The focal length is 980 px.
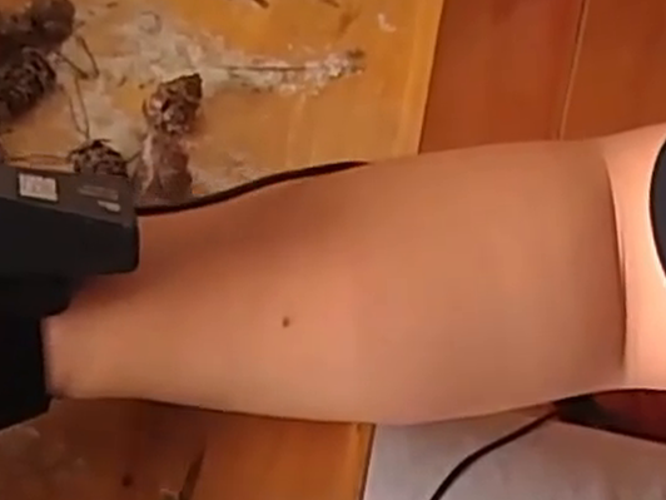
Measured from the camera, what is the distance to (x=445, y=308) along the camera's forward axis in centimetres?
33.6

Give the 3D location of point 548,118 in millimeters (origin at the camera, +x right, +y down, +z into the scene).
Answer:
(252, -158, 1148)

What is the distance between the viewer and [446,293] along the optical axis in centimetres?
33.7

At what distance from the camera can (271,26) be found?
1.707 ft

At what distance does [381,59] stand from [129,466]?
248mm

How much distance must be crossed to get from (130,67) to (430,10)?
0.168 metres

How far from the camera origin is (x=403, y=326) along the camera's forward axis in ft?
1.087

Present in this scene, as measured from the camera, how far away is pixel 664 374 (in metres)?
0.377

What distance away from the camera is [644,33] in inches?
30.06

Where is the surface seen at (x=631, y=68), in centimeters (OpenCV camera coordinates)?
(23.7, -14.7, 78.0)

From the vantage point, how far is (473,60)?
1080 mm

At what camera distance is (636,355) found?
0.374m

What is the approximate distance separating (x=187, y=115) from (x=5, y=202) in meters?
0.195

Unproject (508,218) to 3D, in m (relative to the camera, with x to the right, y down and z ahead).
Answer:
(0.061, -0.012, 0.348)

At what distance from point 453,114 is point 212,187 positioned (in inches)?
28.38

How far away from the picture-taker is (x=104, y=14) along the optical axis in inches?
20.79

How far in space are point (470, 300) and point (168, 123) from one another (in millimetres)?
184
